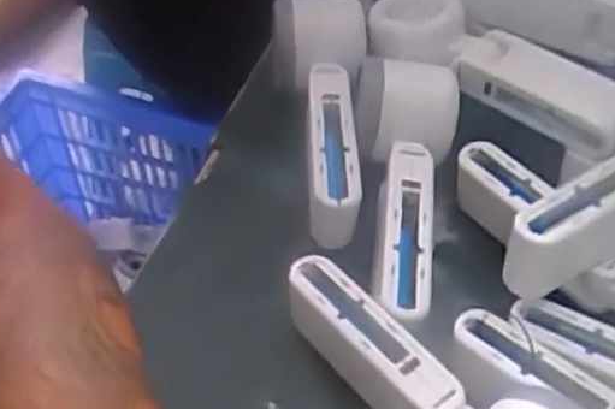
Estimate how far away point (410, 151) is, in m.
0.39
